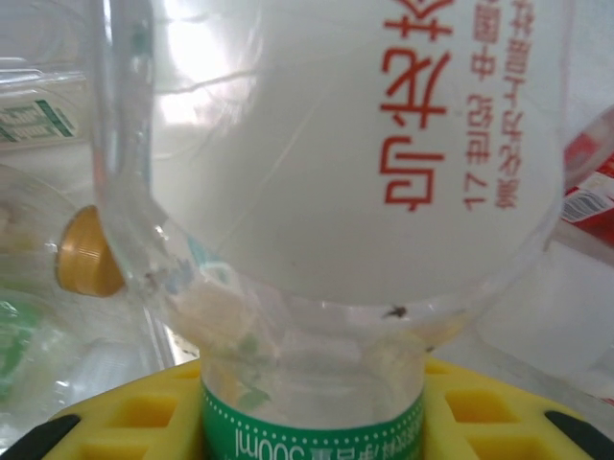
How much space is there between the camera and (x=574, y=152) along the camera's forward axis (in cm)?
22.4

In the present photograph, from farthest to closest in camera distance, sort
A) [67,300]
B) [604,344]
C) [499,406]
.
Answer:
[67,300]
[604,344]
[499,406]

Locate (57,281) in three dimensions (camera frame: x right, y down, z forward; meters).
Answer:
(-0.106, 0.022, 0.161)

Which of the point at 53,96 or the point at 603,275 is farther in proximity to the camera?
the point at 53,96

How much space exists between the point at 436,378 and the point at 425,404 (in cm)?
1.1

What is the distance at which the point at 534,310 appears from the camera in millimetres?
157

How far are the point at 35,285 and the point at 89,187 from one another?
0.067 m

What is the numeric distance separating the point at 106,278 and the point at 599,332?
0.682ft

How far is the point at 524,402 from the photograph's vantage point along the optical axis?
65 mm

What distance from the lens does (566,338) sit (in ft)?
0.504

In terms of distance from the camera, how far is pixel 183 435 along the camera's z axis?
0.191 feet

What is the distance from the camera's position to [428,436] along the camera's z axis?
0.061 m

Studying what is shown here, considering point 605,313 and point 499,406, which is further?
point 605,313

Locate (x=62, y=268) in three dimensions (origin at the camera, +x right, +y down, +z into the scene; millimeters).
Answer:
(-101, 16, 157)

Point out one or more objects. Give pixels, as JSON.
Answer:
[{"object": "white-labelled bottle", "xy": [384, 144]}]

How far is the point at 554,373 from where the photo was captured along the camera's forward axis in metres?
0.167

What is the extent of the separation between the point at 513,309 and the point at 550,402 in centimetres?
10.8

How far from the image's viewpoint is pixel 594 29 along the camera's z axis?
296 mm
